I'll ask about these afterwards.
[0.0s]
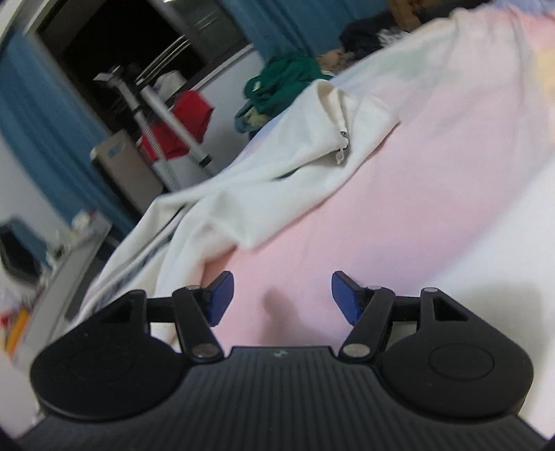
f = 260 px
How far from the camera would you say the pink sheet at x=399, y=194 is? That's 0.18 m.
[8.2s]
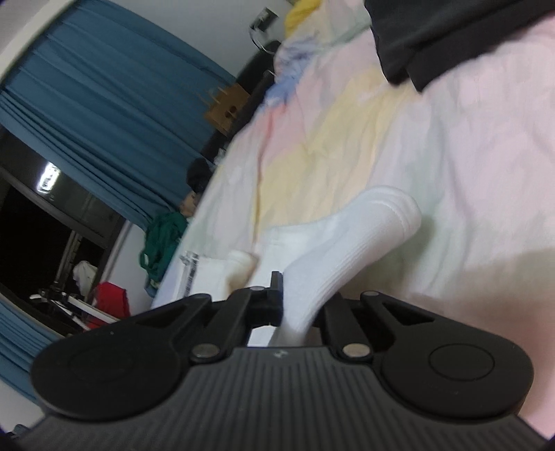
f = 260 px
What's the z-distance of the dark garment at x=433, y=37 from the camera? Estimated at 0.23 m.
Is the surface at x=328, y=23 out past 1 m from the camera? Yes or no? No
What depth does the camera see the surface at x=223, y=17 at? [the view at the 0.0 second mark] Close to 1.34 m.
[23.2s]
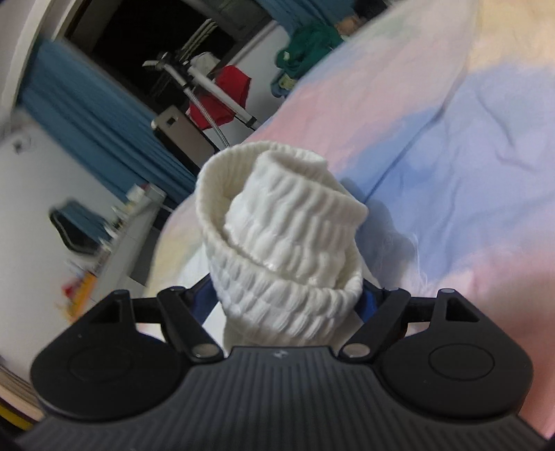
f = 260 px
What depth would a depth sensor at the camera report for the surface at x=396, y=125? The camera is 0.28 m from the surface at x=396, y=125.
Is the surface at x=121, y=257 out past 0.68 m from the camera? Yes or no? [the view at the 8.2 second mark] Yes
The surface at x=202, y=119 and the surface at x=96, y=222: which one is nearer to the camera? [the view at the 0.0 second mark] Closer: the surface at x=202, y=119
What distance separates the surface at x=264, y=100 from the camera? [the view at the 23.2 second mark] 1.72 m, roughly.
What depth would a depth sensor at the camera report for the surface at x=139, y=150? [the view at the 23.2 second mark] That's 1.74 m.
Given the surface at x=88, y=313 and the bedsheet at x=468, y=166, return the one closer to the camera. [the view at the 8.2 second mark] That's the bedsheet at x=468, y=166.
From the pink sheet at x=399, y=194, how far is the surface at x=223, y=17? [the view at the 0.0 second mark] Roughly 1.86 m.
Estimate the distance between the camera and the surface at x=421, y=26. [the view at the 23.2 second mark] Close to 0.37 m.
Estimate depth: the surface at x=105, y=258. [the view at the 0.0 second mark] That's 1.66 m.
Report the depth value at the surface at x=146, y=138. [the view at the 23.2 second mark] I'd estimate 1.68 m.
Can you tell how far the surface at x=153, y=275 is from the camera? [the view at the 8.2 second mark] The camera is 1.27 m from the surface at x=153, y=275.
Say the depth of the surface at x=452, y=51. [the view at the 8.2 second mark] Roughly 0.22 m.
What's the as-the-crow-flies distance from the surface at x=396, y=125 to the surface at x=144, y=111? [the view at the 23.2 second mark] The distance is about 2.15 m.
